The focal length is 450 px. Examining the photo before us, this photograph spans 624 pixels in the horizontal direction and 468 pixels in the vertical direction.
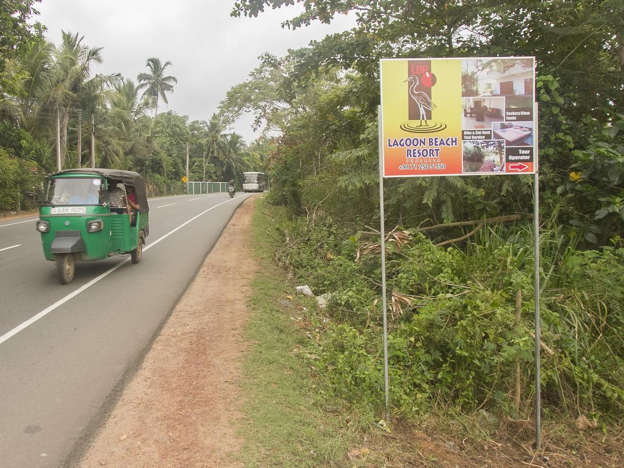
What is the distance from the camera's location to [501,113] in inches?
155

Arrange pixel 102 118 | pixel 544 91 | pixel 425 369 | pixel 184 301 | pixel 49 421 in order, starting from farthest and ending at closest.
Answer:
1. pixel 102 118
2. pixel 184 301
3. pixel 544 91
4. pixel 425 369
5. pixel 49 421

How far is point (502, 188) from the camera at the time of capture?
650 cm

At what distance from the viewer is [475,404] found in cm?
454

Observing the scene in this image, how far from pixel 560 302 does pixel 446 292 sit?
1241 millimetres

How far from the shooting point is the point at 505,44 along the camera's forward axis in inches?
289

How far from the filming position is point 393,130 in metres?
3.91

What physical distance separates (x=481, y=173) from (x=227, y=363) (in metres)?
3.19

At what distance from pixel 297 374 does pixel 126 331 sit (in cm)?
255

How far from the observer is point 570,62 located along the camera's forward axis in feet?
23.4

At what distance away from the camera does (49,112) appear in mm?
27086

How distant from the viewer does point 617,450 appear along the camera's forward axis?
4053 millimetres

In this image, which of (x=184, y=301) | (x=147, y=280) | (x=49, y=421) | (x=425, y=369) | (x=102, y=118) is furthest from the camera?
(x=102, y=118)

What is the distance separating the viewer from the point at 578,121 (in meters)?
6.95

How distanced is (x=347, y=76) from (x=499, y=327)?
24.3 feet

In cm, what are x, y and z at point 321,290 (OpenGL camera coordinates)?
(17, -100, -808)

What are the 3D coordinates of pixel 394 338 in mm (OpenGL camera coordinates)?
(890, -1129, -4878)

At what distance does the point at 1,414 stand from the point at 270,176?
22.8 m

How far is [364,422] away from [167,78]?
2406 inches

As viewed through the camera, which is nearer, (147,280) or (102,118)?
(147,280)

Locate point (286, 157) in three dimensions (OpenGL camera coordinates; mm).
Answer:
(-1106, 3351, -19860)

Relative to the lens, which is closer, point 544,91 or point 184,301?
point 544,91
